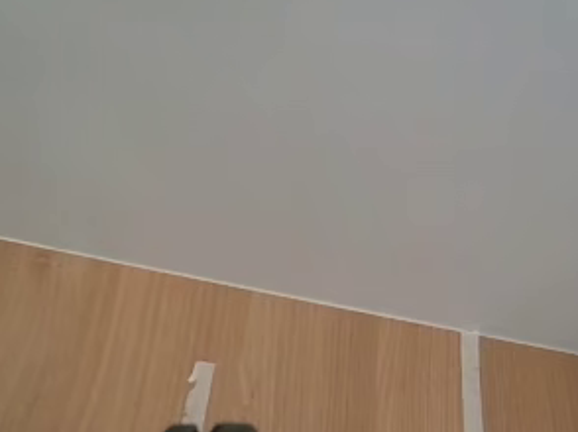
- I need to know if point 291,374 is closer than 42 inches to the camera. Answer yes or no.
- Yes.
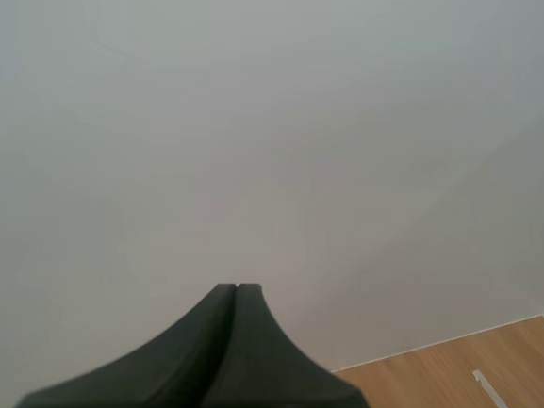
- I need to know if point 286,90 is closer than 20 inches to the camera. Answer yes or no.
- Yes.
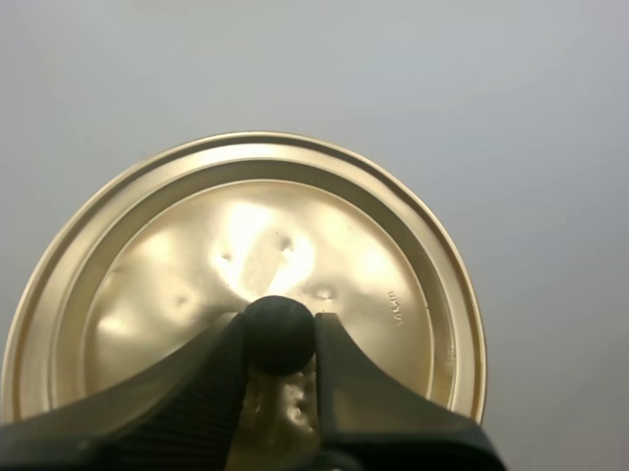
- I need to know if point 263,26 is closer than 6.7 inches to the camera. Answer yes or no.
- No.
